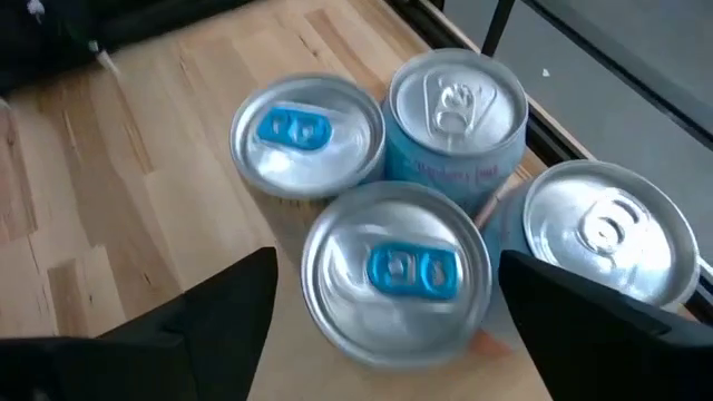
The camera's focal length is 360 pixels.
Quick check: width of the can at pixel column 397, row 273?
5.3 centimeters
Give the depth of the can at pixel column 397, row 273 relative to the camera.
9.9 centimeters
